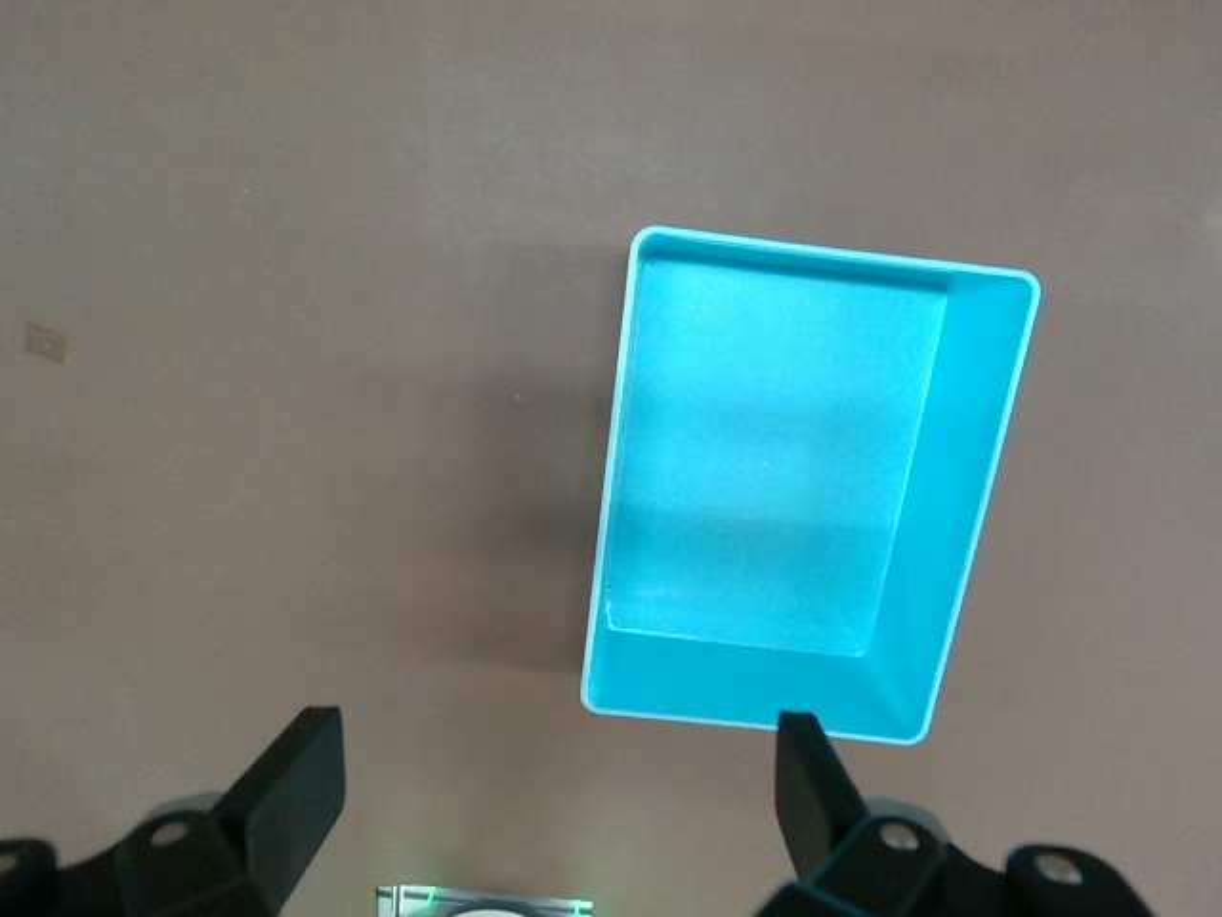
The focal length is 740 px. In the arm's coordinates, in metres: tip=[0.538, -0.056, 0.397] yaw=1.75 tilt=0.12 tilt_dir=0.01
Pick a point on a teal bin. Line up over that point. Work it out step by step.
Teal bin: at (816, 396)
Going straight down, the gripper lands at: (606, 418)
Error right in the image ≈ 0.155 m
Error up in the image ≈ 0.016 m
Image right, in the arm's axes = (cos(yaw), sin(yaw)) = (cos(1.75), sin(1.75)) = (-0.178, 0.984)
Image up, in the arm's axes = (-sin(yaw), cos(yaw)) = (-0.984, -0.178)
Move = error right × image right + error up × image up = 0.155 × (-0.178, 0.984) + 0.016 × (-0.984, -0.178) = (-0.043, 0.150) m
Target = tip + move = (0.538, -0.056) + (-0.043, 0.150) = (0.495, 0.094) m
Distance to move = √((-0.043)² + 0.150²) = 0.156 m
Lined up to begin with (within 0.02 m)? 0.156 ≥ 0.02, so no
